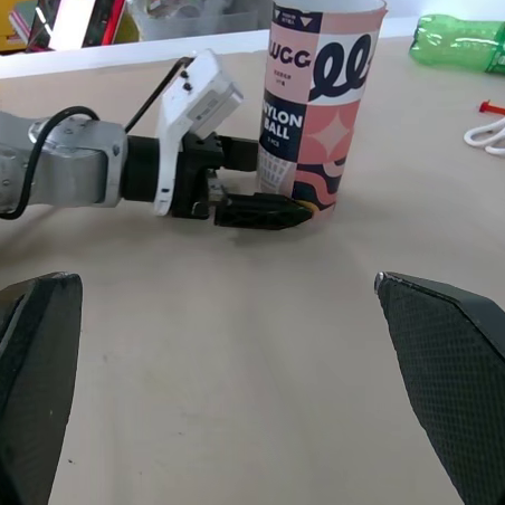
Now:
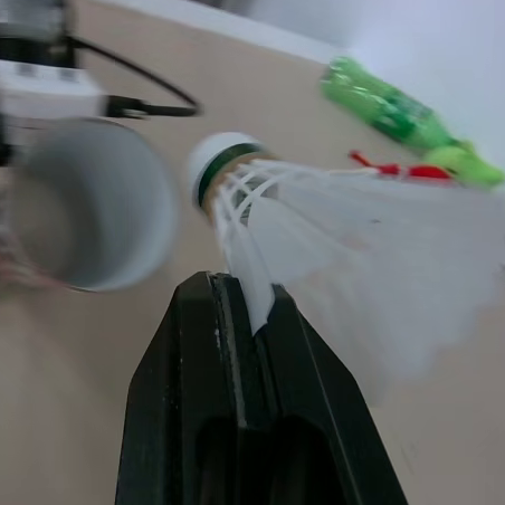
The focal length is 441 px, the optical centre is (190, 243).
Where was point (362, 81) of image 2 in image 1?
[458, 31]
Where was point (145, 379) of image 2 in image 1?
on the gripper
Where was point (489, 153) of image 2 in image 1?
out of view
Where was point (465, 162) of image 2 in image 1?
out of view
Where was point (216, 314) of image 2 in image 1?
on the gripper
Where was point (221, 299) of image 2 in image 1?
on the gripper
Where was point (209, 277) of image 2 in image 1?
on the gripper
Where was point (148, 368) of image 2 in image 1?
on the gripper
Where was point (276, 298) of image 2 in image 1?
on the gripper
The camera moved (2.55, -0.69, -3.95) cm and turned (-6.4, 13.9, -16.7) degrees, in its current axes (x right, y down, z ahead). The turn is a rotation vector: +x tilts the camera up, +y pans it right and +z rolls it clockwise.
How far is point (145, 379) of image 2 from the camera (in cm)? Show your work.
Same point in image 1: it moves with the camera, so can't triangulate
Estimated depth ≈ 6.7 cm
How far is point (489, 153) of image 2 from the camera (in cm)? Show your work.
Same point in image 1: out of view, so can't triangulate
Estimated depth ≈ 61.3 cm
